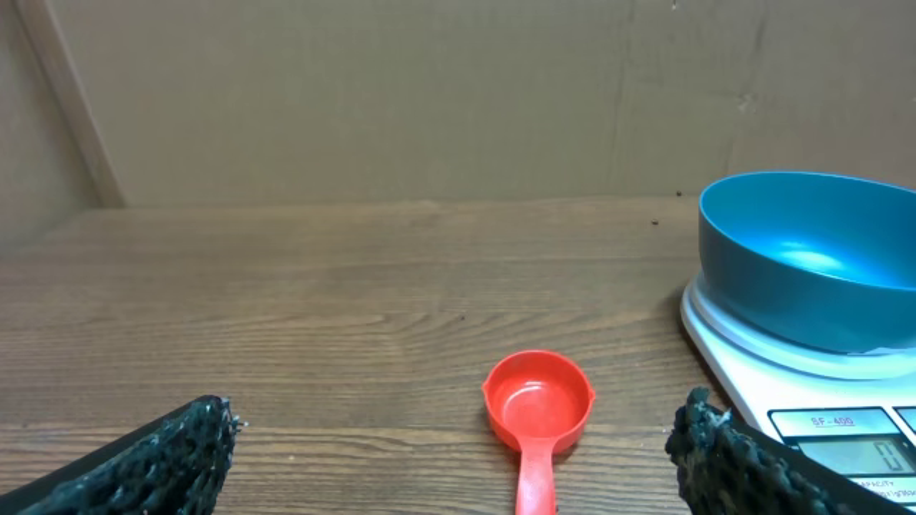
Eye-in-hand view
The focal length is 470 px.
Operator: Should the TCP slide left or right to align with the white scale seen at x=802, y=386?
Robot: right
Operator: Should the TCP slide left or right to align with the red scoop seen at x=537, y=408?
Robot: right
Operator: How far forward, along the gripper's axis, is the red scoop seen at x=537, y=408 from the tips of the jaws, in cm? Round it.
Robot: 15 centimetres
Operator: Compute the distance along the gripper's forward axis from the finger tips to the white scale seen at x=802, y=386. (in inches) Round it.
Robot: 6 inches
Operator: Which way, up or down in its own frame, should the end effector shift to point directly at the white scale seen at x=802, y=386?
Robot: down
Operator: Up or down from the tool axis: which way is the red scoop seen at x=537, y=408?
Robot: down
